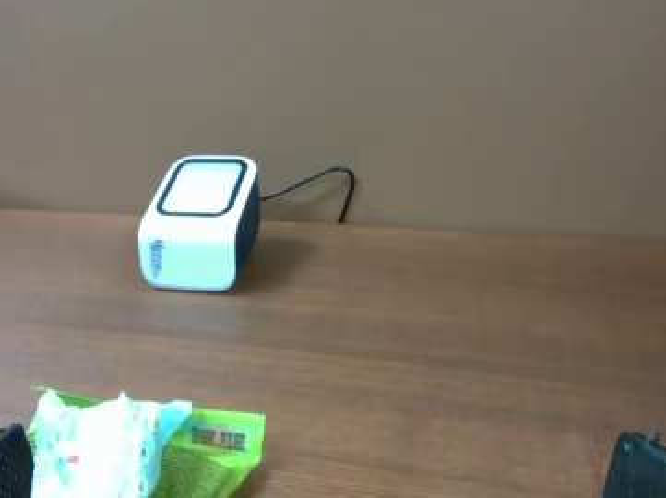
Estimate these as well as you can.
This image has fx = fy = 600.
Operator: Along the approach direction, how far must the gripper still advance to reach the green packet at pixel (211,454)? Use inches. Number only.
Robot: 6.7
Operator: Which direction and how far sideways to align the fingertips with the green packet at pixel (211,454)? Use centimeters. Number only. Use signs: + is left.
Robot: 5.9
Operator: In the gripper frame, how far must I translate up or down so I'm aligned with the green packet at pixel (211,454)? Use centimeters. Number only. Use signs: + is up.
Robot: -16.6
